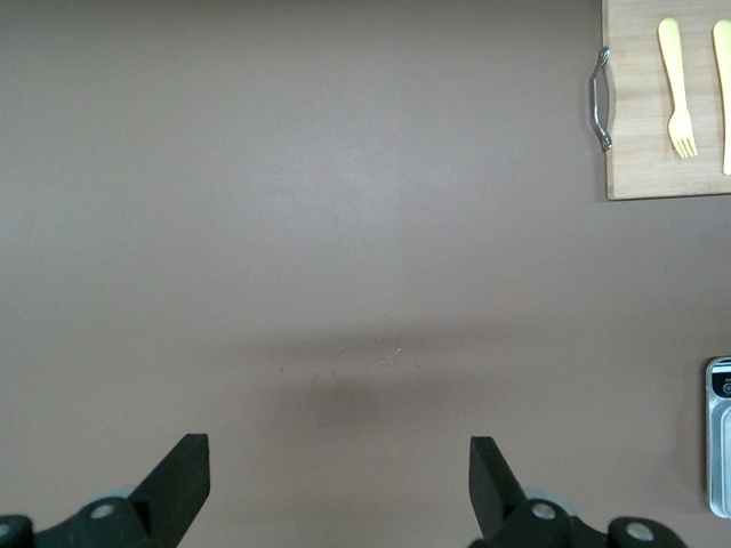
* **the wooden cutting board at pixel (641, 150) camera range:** 52.5 cm.
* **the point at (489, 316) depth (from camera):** 55.0 cm.
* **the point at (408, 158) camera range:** 53.3 cm.
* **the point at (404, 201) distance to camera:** 53.8 cm.
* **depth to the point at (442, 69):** 52.4 cm.
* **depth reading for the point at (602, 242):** 54.1 cm.
